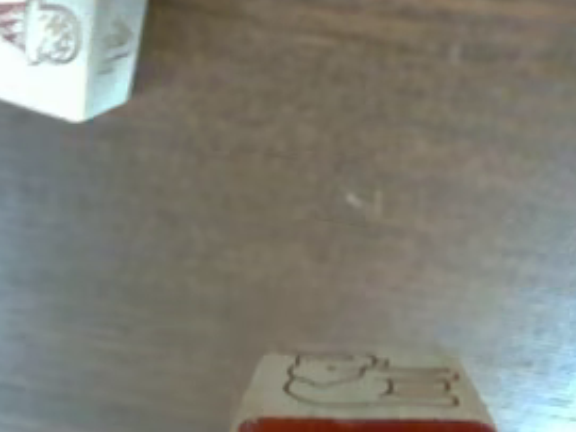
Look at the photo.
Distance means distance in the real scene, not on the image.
how far is it the spot at (x=485, y=318) to the spot at (x=124, y=301)
It's about 102 millimeters.
Between the spot at (x=385, y=305) and the spot at (x=107, y=347), what's the distance?
Somewhere around 83 millimeters.
Is the spot at (x=124, y=301) at less than 500 millimeters from the camera? Return a boolean.
true
distance from camera to the spot at (x=107, y=347)?
206 millimeters.
What distance separates the spot at (x=179, y=30) from the camera?
Depth: 177 millimeters.
